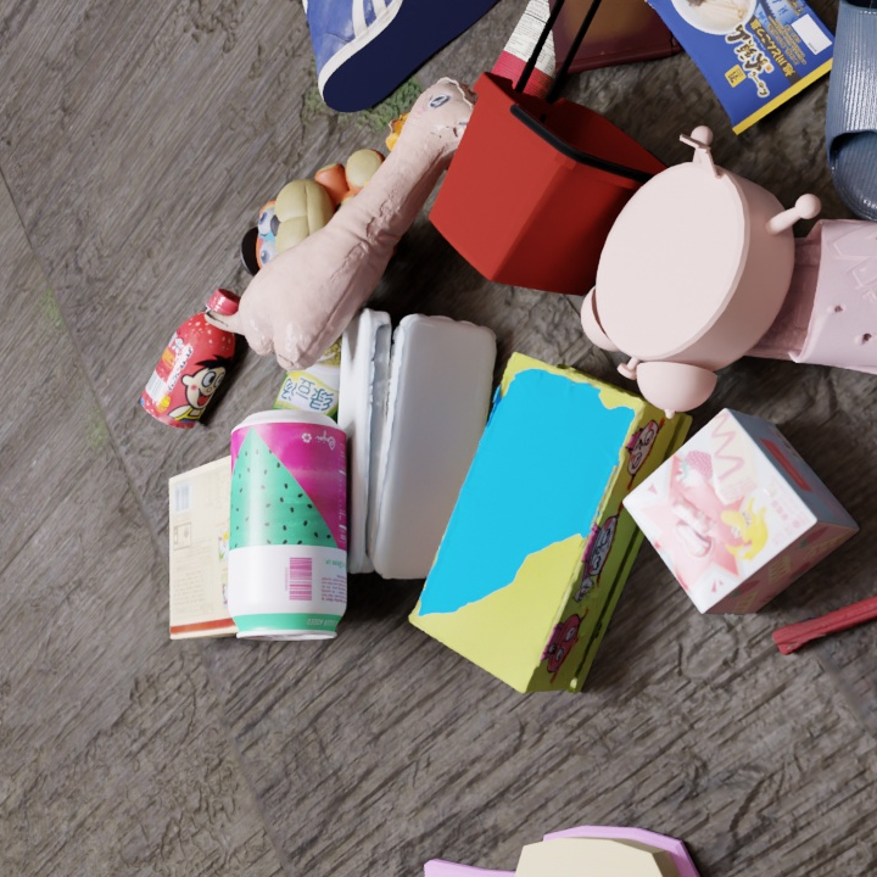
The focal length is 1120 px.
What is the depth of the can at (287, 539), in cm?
84.5
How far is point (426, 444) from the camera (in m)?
0.841
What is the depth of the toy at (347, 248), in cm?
88.7
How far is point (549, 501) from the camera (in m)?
0.764
